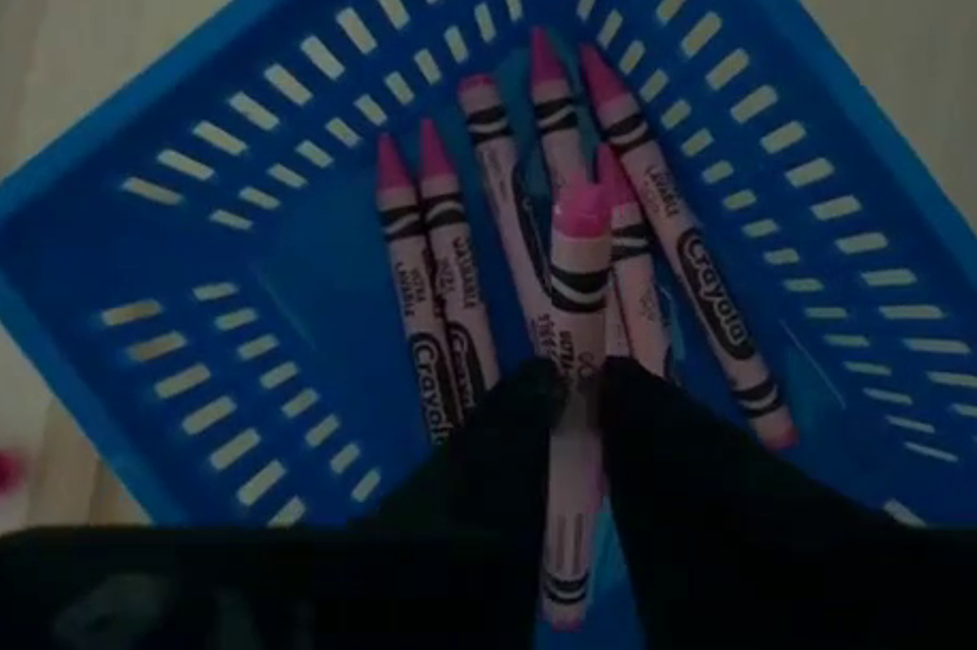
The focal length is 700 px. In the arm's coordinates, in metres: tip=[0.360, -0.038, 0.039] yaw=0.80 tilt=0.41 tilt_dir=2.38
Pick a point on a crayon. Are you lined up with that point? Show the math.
Crayon: pixel (757, 394)
Where the gripper would land: (569, 370)
Gap right in the picture ≈ 0.038 m
Gap up in the picture ≈ -0.003 m
Picture right, in the arm's axes = (cos(yaw), sin(yaw)) = (cos(0.80), sin(0.80)) = (0.697, 0.717)
Picture up, in the arm's axes = (-sin(yaw), cos(yaw)) = (-0.717, 0.697)
Move = gap right × picture right + gap up × picture up = 0.038 × (0.697, 0.717) + (-0.003) × (-0.717, 0.697) = (0.029, 0.025) m
Target = tip + move = (0.360, -0.038) + (0.029, 0.025) = (0.389, -0.013) m
Distance to move = √(0.029² + 0.025²) = 0.038 m
Lined up (within 0.02 m)? 0.038 ≥ 0.02, so no
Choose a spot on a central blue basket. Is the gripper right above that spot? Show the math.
Central blue basket: pixel (178, 264)
Where the gripper would land: (569, 370)
Gap right in the picture ≈ -0.071 m
Gap up in the picture ≈ 0.022 m
Picture right, in the arm's axes = (cos(yaw), sin(yaw)) = (cos(0.80), sin(0.80)) = (0.697, 0.717)
Picture up, in the arm's axes = (-sin(yaw), cos(yaw)) = (-0.717, 0.697)
Move = gap right × picture right + gap up × picture up = -0.071 × (0.697, 0.717) + 0.022 × (-0.717, 0.697) = (-0.065, -0.036) m
Target = tip + move = (0.360, -0.038) + (-0.065, -0.036) = (0.295, -0.074) m
Distance to move = √((-0.065)² + (-0.036)²) = 0.074 m
Lined up (within 0.02 m)? 0.074 ≥ 0.02, so no
